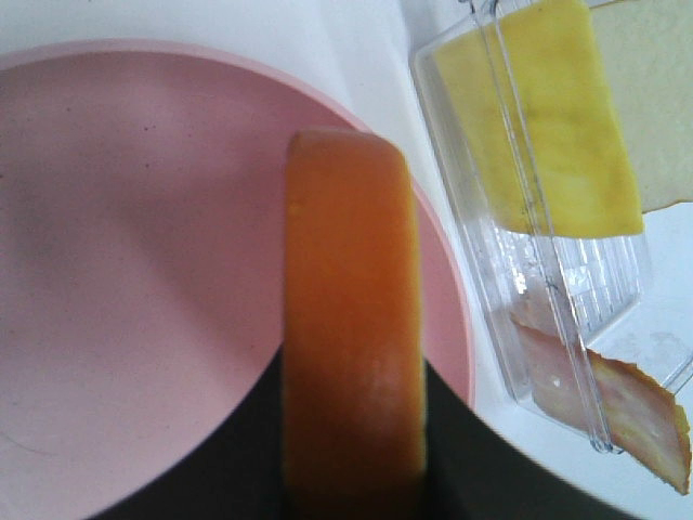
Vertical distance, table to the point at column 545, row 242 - 4.8 cm
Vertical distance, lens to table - 17.8 cm
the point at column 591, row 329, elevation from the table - 0.0 cm
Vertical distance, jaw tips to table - 7.6 cm
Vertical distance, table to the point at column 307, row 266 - 11.7 cm
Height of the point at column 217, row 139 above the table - 1.7 cm
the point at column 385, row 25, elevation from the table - 0.0 cm
